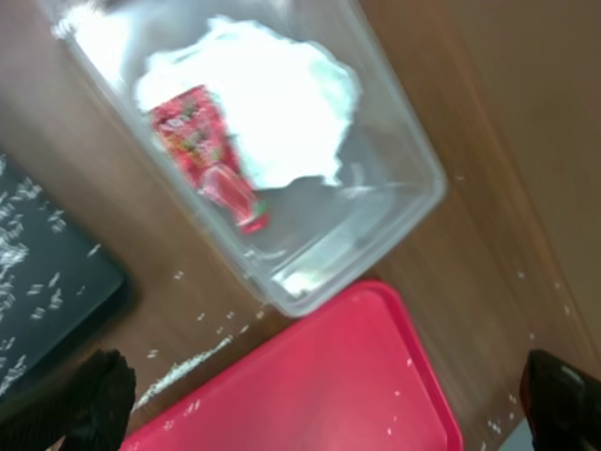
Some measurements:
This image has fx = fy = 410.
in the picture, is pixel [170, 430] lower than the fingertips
yes

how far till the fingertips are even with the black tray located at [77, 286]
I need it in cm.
21.6 centimetres

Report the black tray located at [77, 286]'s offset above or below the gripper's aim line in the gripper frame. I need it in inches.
down 4.9 inches

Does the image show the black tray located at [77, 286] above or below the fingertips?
above

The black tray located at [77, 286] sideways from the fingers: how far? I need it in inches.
left 8.4 inches

